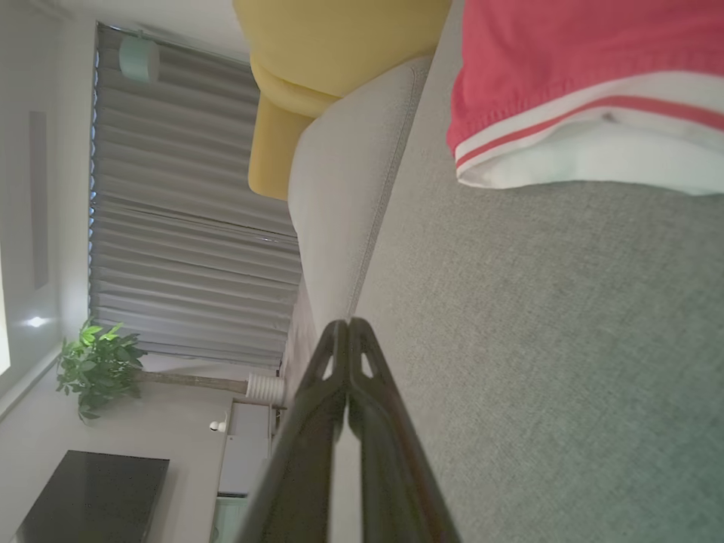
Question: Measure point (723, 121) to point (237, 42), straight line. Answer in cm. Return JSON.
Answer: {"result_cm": 290.8}

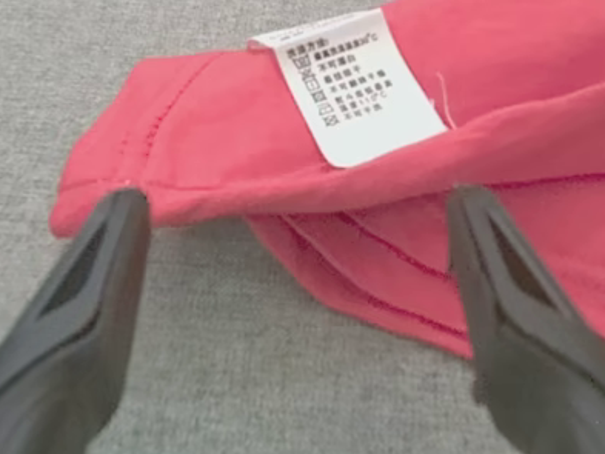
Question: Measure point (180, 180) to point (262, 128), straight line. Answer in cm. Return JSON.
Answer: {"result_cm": 2.0}

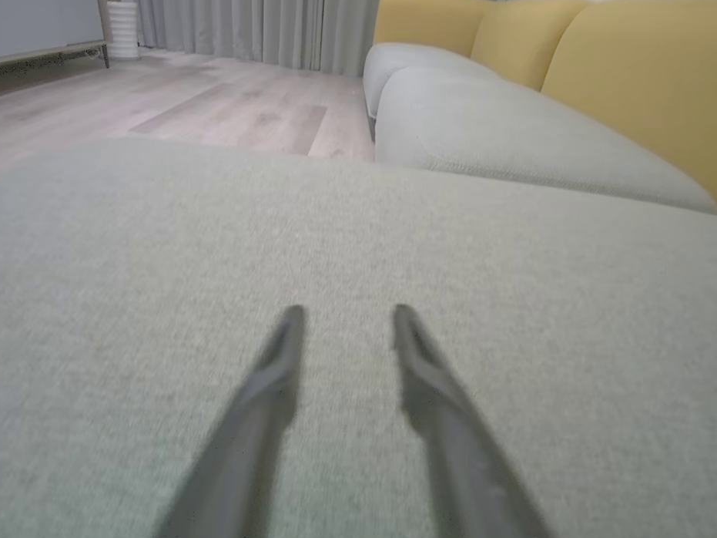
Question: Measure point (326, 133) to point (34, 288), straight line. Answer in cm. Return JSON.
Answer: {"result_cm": 173.7}

